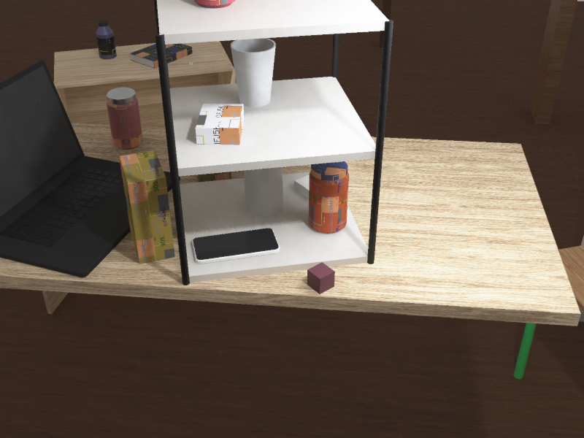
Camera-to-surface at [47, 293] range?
240 cm

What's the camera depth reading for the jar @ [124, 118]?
153 cm

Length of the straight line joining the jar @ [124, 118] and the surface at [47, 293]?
109 cm

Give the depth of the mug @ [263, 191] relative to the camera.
130 cm

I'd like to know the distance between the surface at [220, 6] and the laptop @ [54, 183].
59 cm

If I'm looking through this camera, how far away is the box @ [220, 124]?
112 cm

